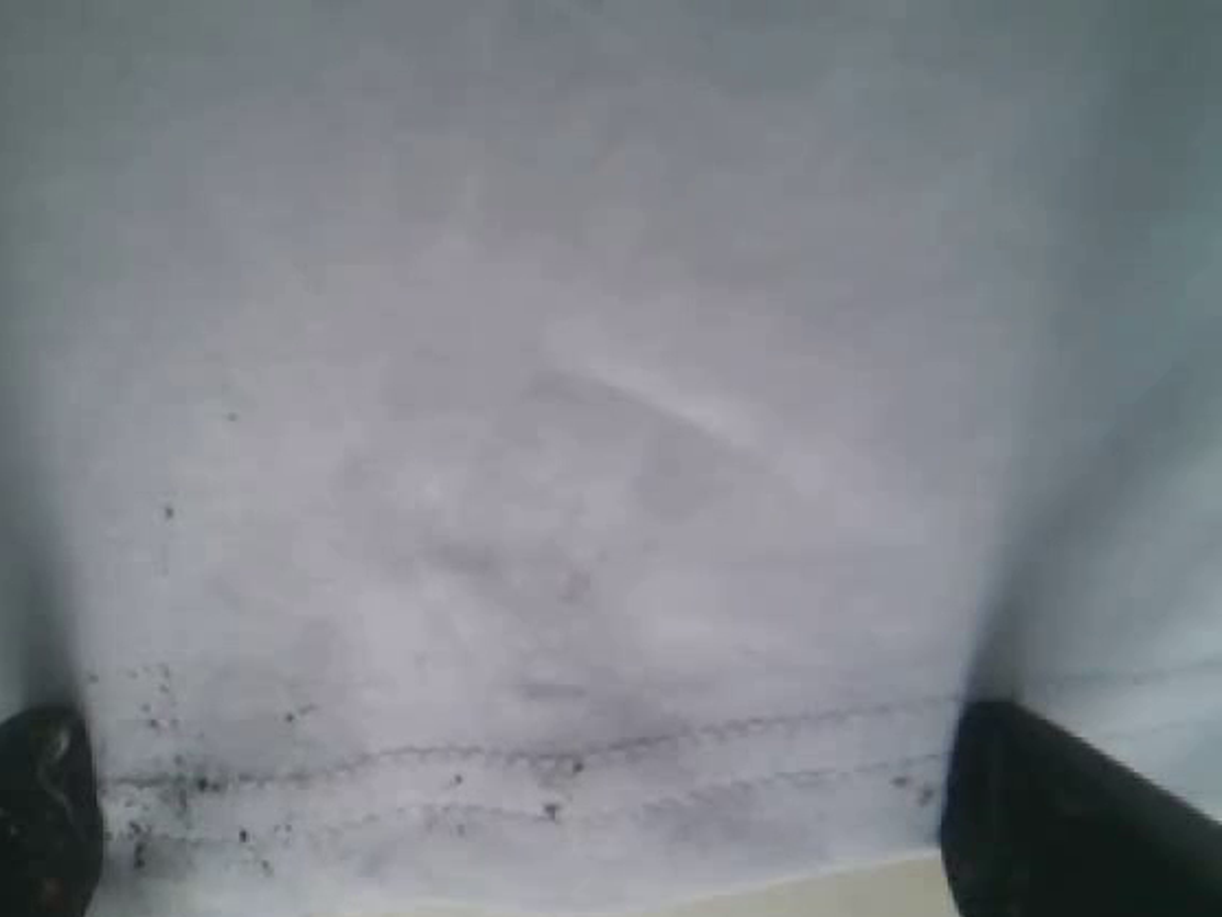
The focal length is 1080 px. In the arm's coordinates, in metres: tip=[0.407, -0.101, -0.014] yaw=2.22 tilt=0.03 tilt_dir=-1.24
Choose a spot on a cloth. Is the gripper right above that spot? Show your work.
Cloth: pixel (523, 444)
Spot straight below the gripper: (531, 762)
Error right in the image ≈ -0.002 m
Error up in the image ≈ 0.039 m
Image right, in the arm's axes = (cos(yaw), sin(yaw)) = (cos(2.22), sin(2.22)) = (-0.605, 0.797)
Image up, in the arm's axes = (-sin(yaw), cos(yaw)) = (-0.797, -0.605)
Move = error right * image right + error up * image up = -0.002 * (-0.605, 0.797) + 0.039 * (-0.797, -0.605) = (-0.030, -0.025) m
Target = tip + move = (0.407, -0.101) + (-0.030, -0.025) = (0.377, -0.126) m
Length of the move = sqrt((-0.030)^2 + (-0.025)^2) = 0.039 m
Lined up (within 0.02 m)? 0.039 >= 0.02, so no
